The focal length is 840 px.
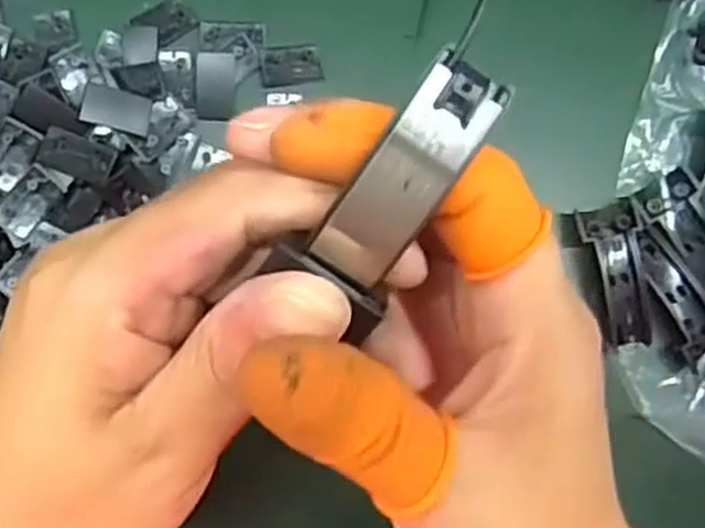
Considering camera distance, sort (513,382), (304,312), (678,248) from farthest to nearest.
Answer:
(678,248), (513,382), (304,312)

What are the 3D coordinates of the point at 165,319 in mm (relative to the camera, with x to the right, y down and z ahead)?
(-38, 11, 173)

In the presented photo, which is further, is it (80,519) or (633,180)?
(633,180)

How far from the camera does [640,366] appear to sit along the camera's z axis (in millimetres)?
358

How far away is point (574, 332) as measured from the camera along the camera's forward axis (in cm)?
17.9

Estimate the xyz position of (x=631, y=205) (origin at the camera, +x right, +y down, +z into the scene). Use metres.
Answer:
(0.116, -0.025, 0.352)

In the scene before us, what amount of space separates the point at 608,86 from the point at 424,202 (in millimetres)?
235

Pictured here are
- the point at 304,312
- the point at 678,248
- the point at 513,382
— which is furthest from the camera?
the point at 678,248

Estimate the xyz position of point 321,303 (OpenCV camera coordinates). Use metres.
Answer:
(-0.006, 0.007, 0.156)

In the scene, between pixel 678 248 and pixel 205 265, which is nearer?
pixel 205 265

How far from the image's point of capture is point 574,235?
354 mm

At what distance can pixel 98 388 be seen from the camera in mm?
170

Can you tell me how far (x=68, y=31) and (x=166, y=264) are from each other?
0.199m

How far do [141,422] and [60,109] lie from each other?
17.5 centimetres

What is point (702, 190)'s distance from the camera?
0.356 meters

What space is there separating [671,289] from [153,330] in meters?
0.254

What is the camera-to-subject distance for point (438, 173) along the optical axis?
15.9 cm

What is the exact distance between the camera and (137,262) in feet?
0.542

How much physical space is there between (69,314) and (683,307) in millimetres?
271

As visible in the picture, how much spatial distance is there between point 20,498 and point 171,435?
0.038 meters

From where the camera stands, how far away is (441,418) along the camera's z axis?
176 millimetres

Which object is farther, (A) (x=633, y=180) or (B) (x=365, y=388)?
(A) (x=633, y=180)

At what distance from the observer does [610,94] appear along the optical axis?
1.197ft
